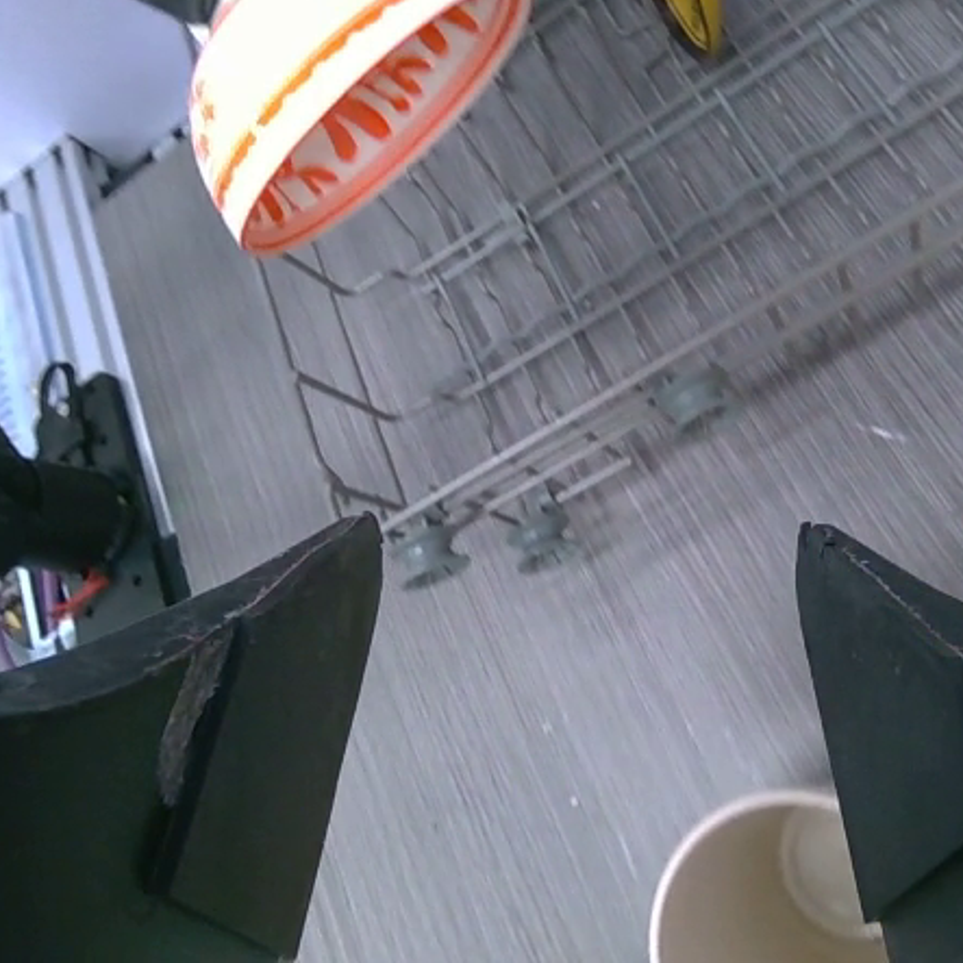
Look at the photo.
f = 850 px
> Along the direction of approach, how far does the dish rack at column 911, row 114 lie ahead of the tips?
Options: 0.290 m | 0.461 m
0.290 m
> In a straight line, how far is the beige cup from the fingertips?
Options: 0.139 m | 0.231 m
0.231 m
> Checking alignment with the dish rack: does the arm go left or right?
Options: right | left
right
